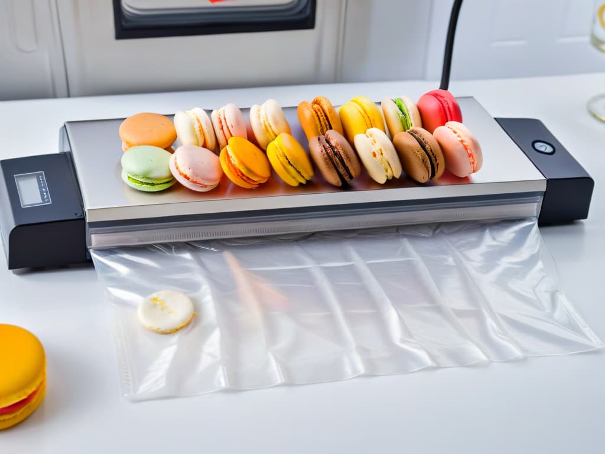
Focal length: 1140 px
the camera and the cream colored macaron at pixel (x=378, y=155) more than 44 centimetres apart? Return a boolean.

True

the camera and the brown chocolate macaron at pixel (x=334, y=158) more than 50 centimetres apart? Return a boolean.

True

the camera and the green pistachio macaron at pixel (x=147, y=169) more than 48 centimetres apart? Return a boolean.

True

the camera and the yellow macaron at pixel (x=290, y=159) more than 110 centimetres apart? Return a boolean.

False

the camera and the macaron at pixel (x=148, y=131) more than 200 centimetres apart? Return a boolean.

False

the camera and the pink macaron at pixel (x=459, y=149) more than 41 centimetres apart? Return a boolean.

True

